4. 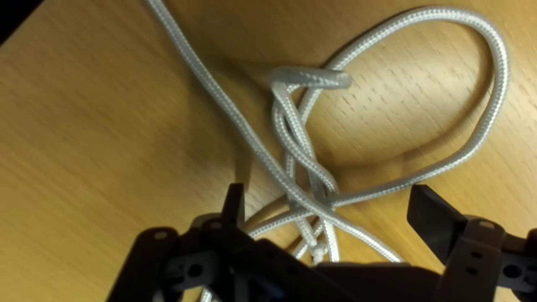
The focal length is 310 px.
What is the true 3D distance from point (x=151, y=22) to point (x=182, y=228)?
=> Approx. 119 mm
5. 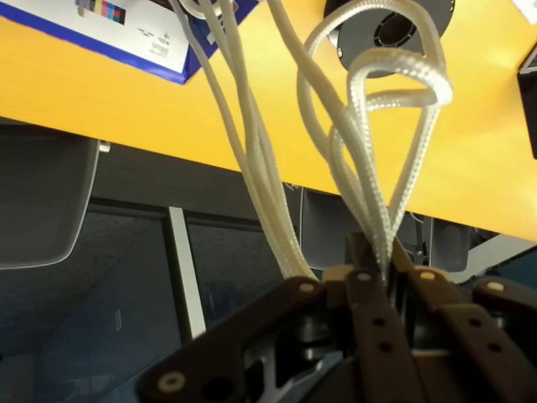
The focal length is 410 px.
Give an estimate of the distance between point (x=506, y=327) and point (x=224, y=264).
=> Approx. 3069 mm
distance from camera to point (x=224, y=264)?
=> Approx. 3122 mm
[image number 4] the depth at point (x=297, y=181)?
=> Approx. 185 mm
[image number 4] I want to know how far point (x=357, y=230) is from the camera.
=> Approx. 186 mm
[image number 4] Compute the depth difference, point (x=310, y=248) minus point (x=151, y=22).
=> Approx. 39 mm
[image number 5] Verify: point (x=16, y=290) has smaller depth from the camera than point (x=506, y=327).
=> No
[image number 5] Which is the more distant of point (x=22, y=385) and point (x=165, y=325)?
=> Point (x=22, y=385)
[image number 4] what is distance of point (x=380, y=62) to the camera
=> Approx. 163 mm
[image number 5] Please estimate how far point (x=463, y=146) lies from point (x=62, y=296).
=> Approx. 2969 mm
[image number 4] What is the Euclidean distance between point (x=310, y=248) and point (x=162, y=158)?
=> Approx. 105 mm
